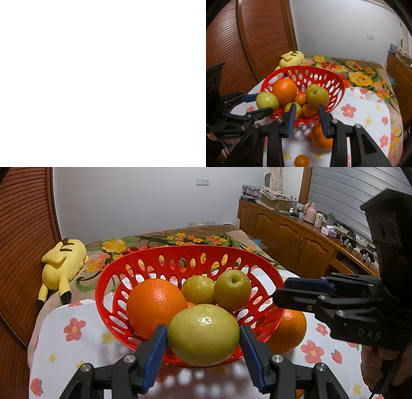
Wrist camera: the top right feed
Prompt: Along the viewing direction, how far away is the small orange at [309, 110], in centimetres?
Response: about 21.1 cm

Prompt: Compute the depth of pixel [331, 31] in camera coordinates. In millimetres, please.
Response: about 1508 mm

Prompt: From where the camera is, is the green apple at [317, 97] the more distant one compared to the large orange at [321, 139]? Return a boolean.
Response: true

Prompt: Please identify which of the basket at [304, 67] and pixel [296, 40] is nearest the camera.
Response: the basket at [304, 67]

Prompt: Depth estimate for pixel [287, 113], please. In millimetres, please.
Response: about 93 mm

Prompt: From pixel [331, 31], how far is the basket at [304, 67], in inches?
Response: about 70.6 in

